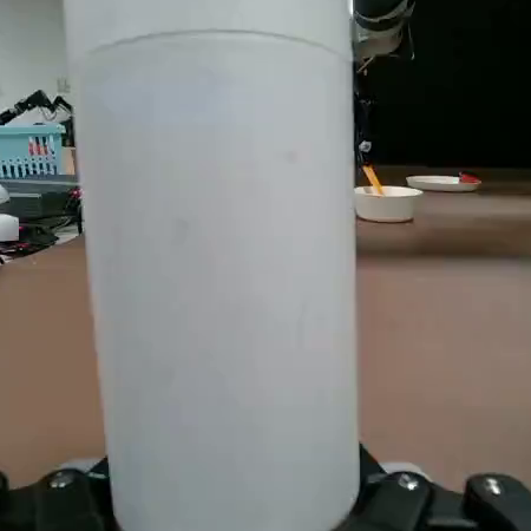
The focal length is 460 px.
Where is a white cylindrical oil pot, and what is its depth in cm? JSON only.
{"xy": [221, 297], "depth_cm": 8.0}
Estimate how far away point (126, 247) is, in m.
0.081
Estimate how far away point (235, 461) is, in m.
0.084
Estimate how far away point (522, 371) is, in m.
0.305
